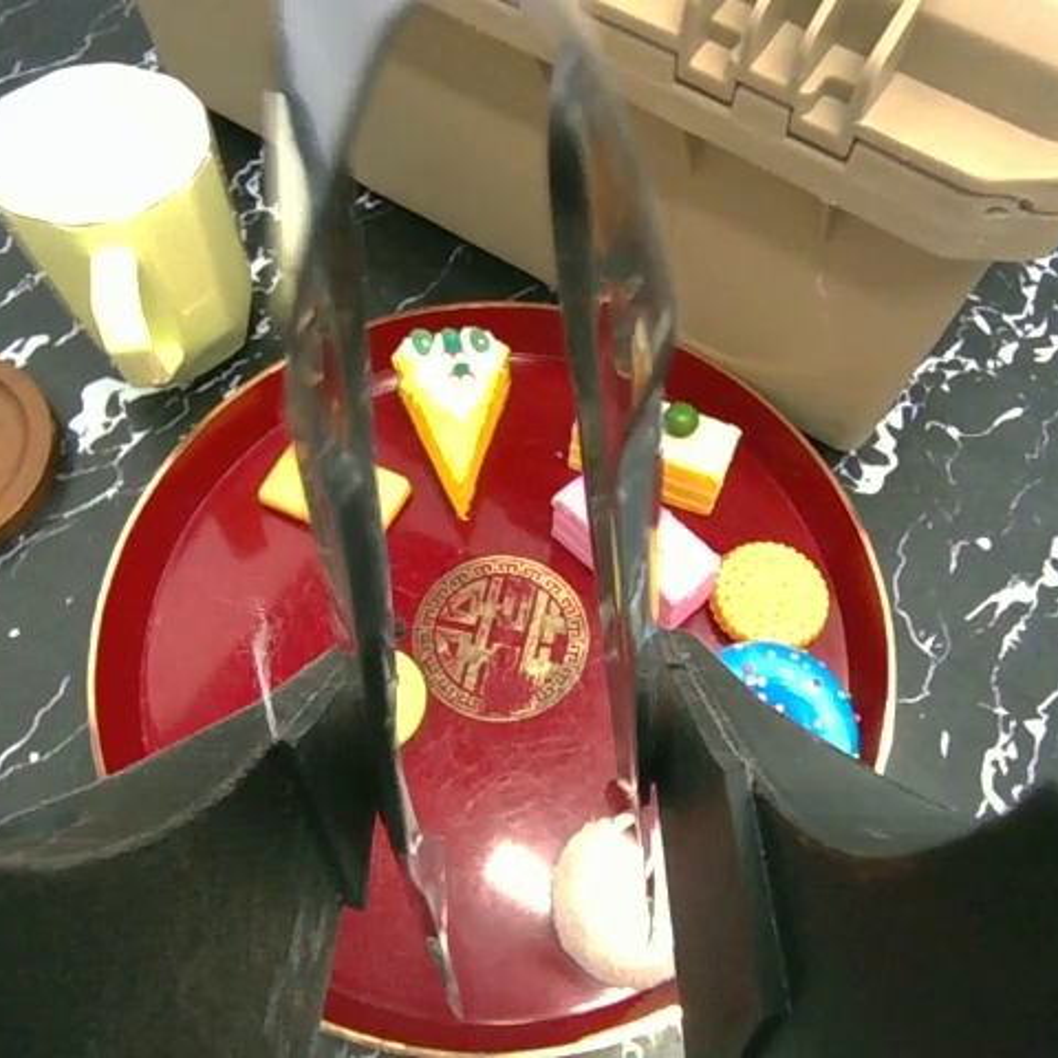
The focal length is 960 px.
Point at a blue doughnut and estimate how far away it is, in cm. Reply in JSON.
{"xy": [781, 673], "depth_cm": 35.1}
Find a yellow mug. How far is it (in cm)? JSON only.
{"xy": [100, 177], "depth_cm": 33.8}
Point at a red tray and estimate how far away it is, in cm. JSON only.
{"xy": [217, 618], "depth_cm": 38.1}
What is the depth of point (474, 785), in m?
0.355
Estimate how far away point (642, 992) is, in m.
0.322
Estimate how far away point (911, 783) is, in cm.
36.8
